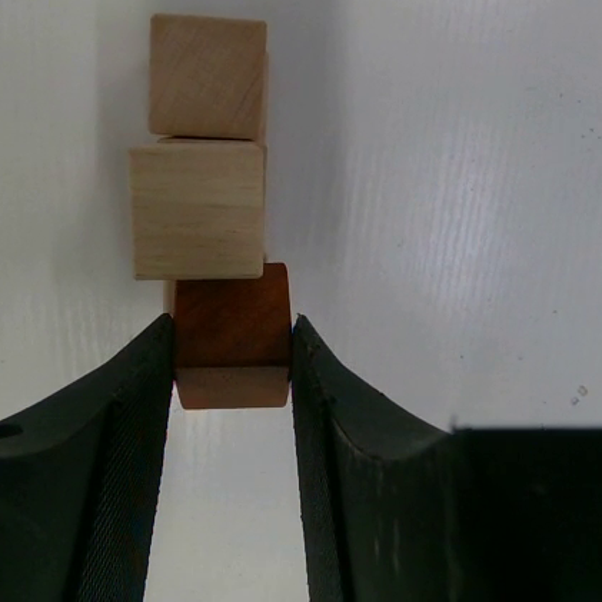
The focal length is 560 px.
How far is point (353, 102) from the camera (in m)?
0.192
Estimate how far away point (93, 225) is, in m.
0.196
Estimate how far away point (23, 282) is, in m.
0.200
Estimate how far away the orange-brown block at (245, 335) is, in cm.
13.5
